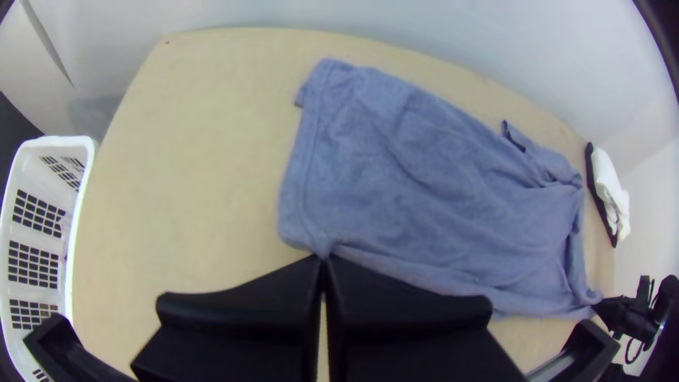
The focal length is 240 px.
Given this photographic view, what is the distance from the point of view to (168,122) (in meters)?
0.25

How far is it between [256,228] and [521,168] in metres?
0.37

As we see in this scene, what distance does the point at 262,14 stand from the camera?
0.31 m

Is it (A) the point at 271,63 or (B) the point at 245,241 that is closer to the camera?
(B) the point at 245,241

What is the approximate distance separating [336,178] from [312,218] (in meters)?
0.05

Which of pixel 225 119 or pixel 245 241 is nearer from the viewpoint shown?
pixel 245 241

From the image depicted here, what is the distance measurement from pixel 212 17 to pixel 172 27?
8.3 centimetres

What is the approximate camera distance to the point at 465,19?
28.1 centimetres

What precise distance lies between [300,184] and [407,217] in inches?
4.35

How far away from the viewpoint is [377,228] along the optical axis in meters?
0.23

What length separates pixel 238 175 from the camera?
0.785ft

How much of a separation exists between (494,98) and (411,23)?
20.0 centimetres

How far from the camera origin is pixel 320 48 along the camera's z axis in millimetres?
314

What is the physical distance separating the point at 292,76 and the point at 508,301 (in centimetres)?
39.5

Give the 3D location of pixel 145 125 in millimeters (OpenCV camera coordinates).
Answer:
(-229, -91, 246)

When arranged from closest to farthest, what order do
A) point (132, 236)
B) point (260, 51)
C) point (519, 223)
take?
point (132, 236) < point (519, 223) < point (260, 51)

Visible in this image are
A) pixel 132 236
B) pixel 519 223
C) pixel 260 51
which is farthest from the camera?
pixel 260 51

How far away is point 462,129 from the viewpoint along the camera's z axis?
0.894 feet

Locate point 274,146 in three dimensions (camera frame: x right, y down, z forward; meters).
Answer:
(-0.051, -0.052, 0.254)

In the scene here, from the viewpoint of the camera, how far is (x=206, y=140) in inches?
9.75

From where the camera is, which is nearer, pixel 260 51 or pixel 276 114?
pixel 276 114

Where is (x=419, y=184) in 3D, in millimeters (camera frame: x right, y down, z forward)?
(104, -12, 247)

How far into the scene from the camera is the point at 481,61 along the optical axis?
1.175 feet
